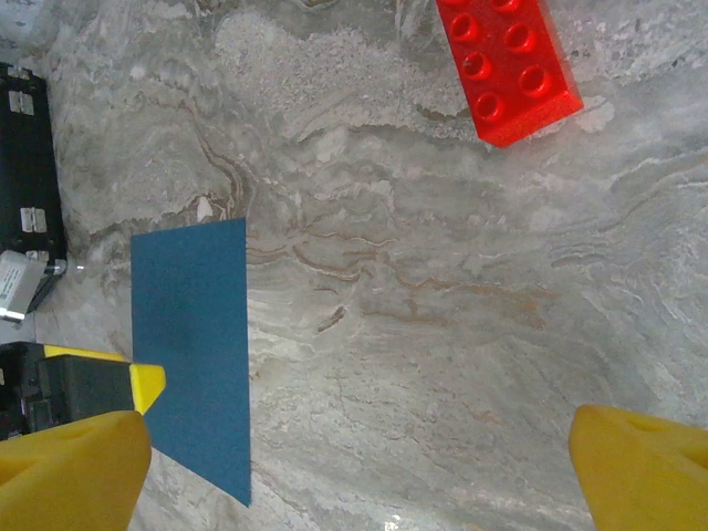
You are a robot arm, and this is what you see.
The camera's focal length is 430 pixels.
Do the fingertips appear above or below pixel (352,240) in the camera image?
below

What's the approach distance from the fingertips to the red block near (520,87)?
0.080 metres

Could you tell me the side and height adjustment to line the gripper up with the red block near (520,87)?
0.052 metres right, 0.065 metres up

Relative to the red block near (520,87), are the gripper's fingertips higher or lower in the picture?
lower

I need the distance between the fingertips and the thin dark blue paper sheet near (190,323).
0.269 metres

